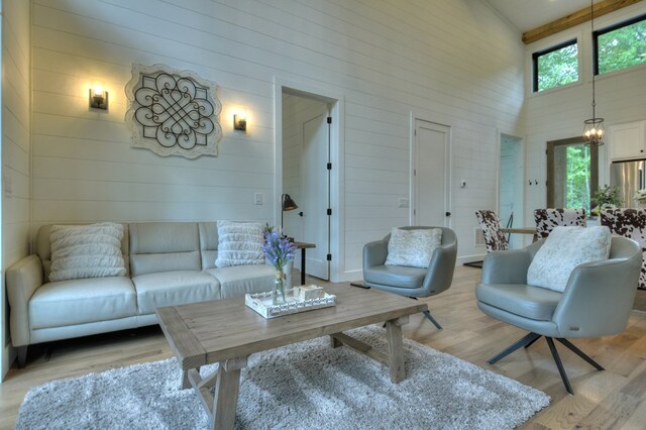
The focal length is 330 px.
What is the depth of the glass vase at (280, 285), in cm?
190.8
